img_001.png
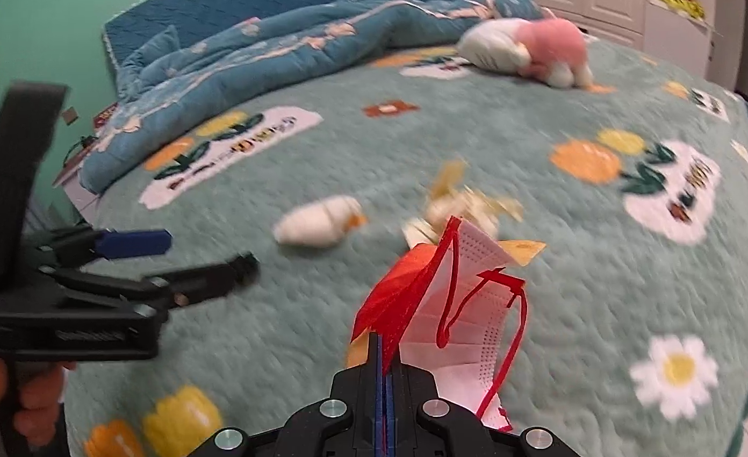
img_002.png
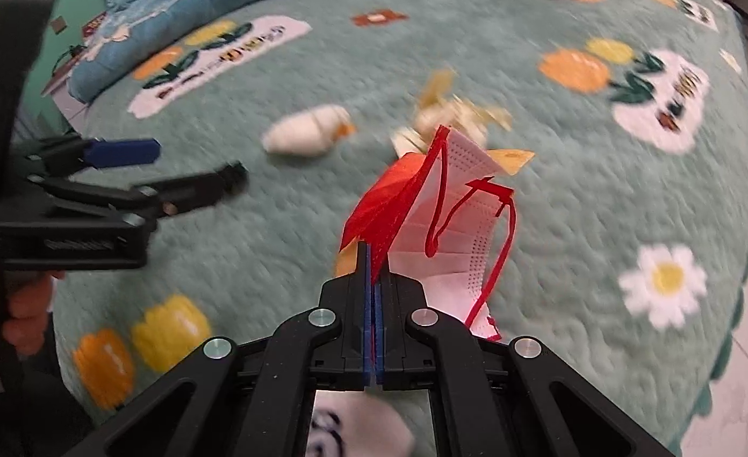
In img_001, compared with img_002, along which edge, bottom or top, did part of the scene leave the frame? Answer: bottom
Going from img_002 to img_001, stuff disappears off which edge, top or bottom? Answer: bottom
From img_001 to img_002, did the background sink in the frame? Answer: no
